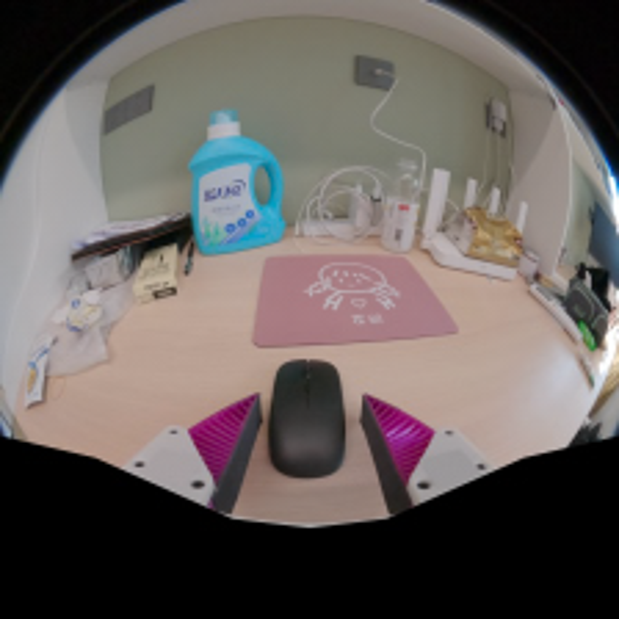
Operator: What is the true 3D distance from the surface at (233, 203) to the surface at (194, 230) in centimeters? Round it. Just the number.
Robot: 9
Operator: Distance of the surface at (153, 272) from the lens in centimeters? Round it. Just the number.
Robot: 32
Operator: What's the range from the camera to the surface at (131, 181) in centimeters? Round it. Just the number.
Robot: 41
